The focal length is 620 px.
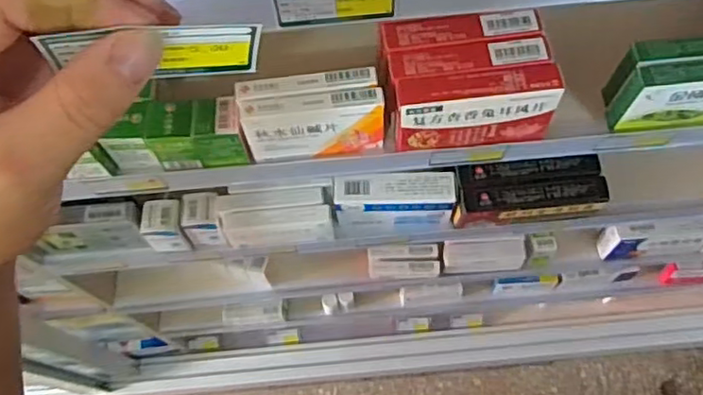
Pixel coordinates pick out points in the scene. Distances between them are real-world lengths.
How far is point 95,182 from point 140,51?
38.2 centimetres

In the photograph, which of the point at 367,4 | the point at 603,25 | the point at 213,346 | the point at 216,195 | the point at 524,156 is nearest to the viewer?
the point at 367,4

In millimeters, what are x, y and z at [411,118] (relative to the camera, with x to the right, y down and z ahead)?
(48, -64, 501)

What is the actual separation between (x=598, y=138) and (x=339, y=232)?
321 mm

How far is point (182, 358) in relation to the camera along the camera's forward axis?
1364mm

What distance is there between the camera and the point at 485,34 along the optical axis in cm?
51.5

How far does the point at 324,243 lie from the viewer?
74.6cm

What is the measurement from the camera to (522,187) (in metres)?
0.69

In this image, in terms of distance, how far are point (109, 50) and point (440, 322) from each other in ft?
4.15

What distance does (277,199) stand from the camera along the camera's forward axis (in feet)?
2.35

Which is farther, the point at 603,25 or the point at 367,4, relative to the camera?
the point at 603,25

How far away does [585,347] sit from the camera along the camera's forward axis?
1460mm

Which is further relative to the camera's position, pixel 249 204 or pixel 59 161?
pixel 249 204

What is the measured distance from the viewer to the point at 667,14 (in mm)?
614

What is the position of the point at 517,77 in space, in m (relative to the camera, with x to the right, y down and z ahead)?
(0.133, -0.096, 0.496)

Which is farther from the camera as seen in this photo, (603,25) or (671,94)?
(603,25)

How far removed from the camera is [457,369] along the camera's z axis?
1.47m

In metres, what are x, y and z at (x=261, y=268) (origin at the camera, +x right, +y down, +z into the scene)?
(-0.134, 0.106, 0.923)

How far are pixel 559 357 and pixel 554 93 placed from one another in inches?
44.42

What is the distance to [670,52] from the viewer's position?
19.83 inches

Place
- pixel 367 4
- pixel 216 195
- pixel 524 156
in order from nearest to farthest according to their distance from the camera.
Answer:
pixel 367 4
pixel 524 156
pixel 216 195

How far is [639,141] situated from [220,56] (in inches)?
18.18

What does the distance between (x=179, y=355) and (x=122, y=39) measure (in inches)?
49.32
